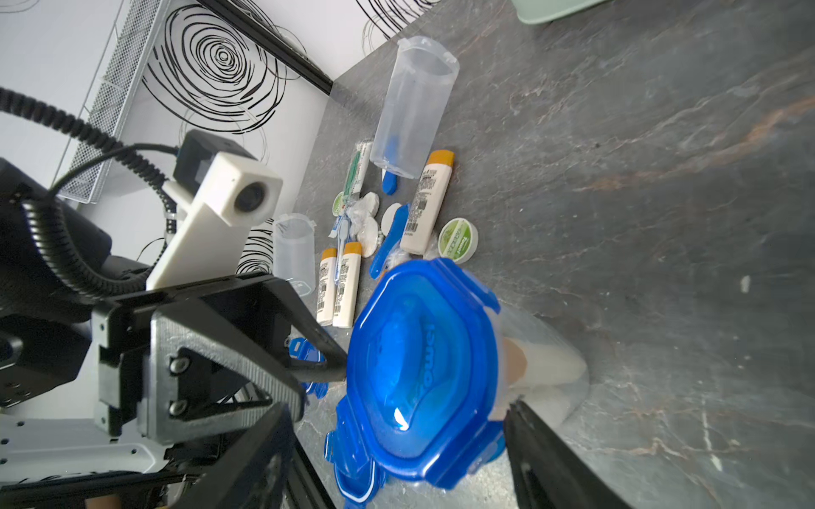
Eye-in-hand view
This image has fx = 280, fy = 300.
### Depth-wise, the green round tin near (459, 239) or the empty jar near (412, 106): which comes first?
Between the green round tin near (459, 239) and the empty jar near (412, 106), the lens is nearest to the green round tin.

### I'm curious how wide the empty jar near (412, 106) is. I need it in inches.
To grasp the empty jar near (412, 106), the gripper must open about 3.1 inches.

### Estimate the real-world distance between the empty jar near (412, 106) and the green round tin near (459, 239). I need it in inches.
From the empty jar near (412, 106) to the green round tin near (459, 239) it is 6.9 inches.

